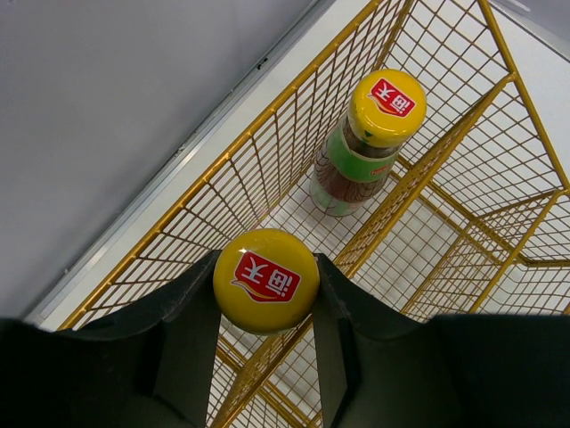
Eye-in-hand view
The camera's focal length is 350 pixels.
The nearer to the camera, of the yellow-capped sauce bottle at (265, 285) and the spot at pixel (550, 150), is the yellow-capped sauce bottle at (265, 285).
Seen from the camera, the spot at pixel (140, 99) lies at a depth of 31.2 centimeters.
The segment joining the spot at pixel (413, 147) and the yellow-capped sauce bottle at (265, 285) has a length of 31.0 centimeters.
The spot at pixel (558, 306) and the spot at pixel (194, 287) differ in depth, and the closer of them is the spot at pixel (194, 287).
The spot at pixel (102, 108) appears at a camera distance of 28.3 centimeters.
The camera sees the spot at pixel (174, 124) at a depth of 38.4 centimeters.
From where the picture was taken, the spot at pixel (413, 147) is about 36.1 centimeters away.
